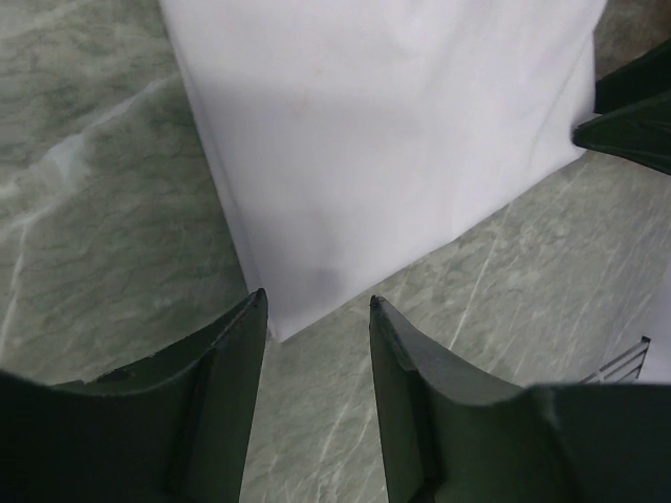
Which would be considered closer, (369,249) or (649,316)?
(369,249)

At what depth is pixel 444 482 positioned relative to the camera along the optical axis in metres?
0.06

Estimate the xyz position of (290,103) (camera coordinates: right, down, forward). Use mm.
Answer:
(-17, -61, 165)

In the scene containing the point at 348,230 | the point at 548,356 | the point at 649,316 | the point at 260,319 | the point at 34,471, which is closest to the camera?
the point at 34,471

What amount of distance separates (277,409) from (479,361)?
18.8 cm

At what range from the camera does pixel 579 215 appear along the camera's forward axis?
0.36m

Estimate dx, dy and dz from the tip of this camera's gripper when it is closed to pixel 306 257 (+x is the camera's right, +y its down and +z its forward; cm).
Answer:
(-0.6, -1.6, 3.3)

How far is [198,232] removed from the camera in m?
0.16

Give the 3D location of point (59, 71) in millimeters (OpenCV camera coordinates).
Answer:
(-83, -55, 122)

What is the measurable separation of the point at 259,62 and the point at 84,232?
8.7 cm

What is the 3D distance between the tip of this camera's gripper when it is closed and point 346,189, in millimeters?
58

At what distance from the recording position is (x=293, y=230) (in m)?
0.18

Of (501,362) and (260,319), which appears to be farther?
(501,362)

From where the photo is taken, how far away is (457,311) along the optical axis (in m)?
0.29

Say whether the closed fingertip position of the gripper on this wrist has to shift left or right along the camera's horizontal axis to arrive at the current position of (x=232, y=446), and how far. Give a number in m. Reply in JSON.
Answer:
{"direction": "left", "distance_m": 0.020}

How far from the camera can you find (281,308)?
18.1 centimetres

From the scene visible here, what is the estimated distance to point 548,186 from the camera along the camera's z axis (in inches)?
12.29

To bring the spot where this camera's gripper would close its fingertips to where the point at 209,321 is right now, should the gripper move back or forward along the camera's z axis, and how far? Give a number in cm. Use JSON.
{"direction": "forward", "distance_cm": 2.8}

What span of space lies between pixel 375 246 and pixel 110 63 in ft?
0.41

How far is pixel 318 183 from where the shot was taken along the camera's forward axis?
0.18 metres

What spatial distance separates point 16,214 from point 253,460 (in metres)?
0.16

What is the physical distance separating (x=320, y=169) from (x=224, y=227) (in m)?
0.05

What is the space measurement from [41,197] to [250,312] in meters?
0.08

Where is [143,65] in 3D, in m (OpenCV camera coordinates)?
(-0.063, -0.062, 0.134)

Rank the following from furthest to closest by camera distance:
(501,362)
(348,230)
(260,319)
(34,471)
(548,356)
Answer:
(548,356) > (501,362) > (348,230) > (260,319) > (34,471)

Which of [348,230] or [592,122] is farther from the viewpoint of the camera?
[592,122]

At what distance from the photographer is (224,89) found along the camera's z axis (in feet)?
0.49
